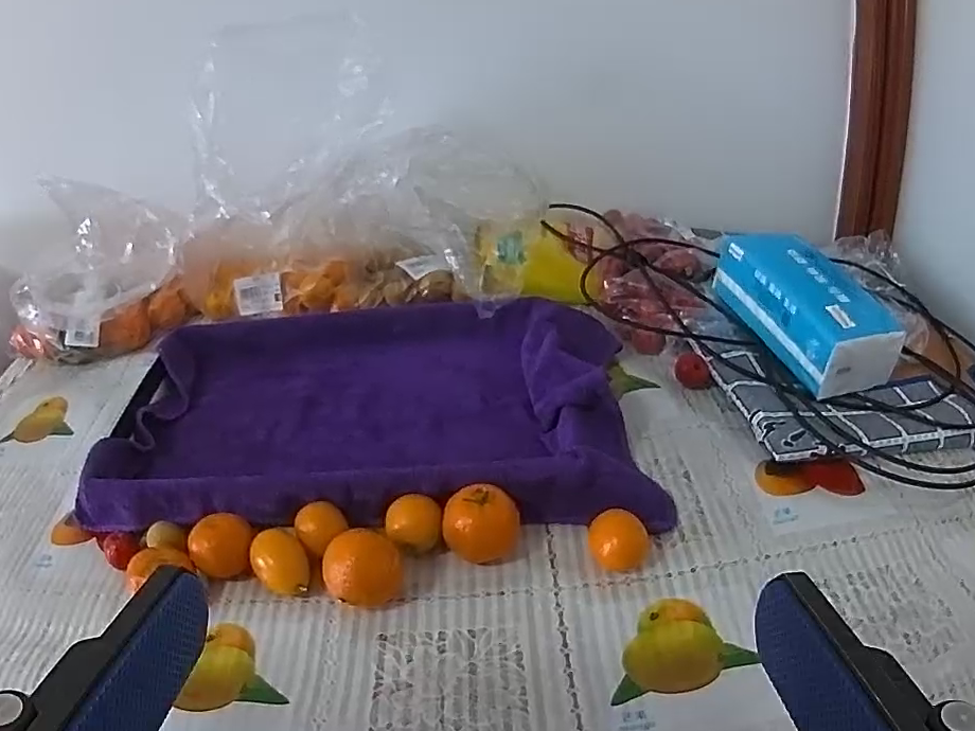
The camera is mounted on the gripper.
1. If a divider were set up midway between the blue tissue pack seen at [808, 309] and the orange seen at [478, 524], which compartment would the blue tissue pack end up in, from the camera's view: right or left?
right
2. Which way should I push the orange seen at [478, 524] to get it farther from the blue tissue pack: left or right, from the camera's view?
left
